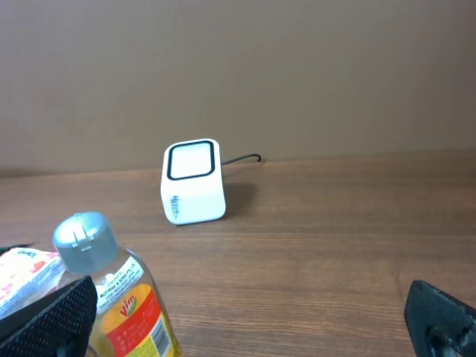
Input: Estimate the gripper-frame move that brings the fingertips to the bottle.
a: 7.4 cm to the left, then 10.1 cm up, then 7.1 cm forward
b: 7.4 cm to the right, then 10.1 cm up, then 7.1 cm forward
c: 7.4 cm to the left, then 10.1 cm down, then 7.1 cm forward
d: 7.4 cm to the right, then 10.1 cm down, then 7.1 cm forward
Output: c
